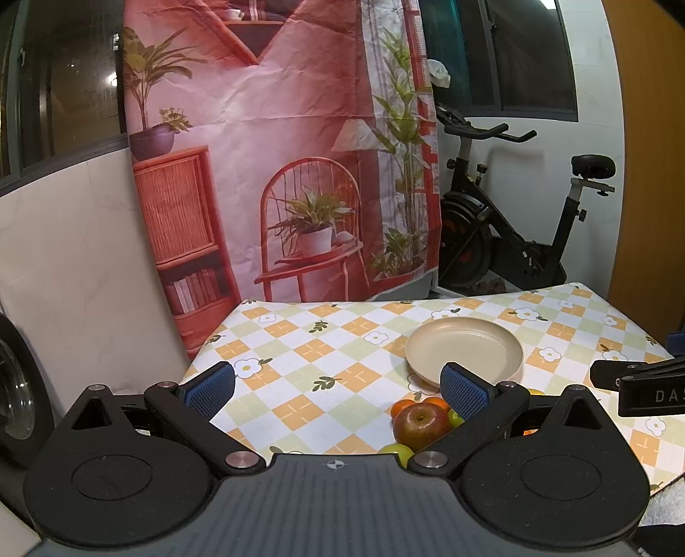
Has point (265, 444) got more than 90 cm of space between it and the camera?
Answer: no
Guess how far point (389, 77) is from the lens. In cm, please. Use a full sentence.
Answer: Along the camera's viewing axis, point (389, 77) is 107.0 cm out.
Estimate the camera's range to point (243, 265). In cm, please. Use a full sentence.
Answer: Point (243, 265) lies at roughly 94.8 cm from the camera.
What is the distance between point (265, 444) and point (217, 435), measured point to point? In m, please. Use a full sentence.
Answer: The distance separating point (265, 444) and point (217, 435) is roughly 0.353 m.
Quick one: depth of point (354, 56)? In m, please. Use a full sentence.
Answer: The range from the camera to point (354, 56) is 0.948 m.
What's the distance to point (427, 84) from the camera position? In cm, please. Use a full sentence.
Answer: The camera is separated from point (427, 84) by 119.3 cm.
